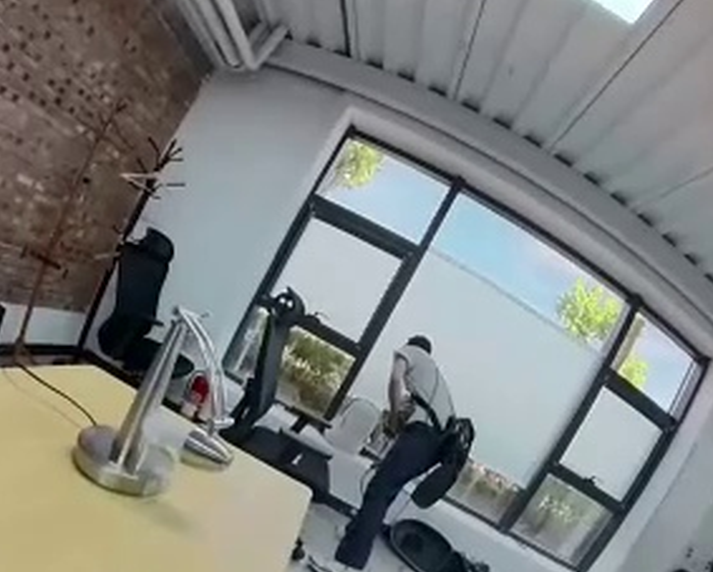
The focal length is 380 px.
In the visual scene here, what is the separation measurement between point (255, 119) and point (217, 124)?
29.4 centimetres

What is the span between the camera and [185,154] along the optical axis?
2.871 m

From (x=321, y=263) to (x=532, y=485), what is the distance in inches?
94.71

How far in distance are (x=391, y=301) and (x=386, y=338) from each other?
0.931ft

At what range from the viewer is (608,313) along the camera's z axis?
2.870 meters

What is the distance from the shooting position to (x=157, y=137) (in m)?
2.749

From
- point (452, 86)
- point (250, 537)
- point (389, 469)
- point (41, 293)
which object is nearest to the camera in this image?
point (250, 537)

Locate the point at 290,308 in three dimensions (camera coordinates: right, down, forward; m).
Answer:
(-0.287, 0.094, 1.677)

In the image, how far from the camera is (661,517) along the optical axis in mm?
2133

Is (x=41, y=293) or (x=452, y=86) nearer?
(x=41, y=293)

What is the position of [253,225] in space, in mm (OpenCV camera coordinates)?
(-727, -451, 2767)

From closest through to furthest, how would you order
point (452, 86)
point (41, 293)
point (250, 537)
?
point (250, 537)
point (41, 293)
point (452, 86)

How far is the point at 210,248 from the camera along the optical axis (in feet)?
8.937

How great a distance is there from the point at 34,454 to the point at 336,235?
9.015 ft

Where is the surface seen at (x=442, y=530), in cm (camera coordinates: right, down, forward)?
(64.7, 167.4, 226.4)

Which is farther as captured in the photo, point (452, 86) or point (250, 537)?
point (452, 86)

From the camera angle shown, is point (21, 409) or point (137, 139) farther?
point (137, 139)

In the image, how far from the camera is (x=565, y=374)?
2765mm

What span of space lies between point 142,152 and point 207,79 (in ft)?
2.768

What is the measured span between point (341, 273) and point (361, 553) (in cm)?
198.7

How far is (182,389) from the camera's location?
98.28 inches

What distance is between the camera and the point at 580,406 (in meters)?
2.682

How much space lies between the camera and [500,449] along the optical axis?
104.21 inches
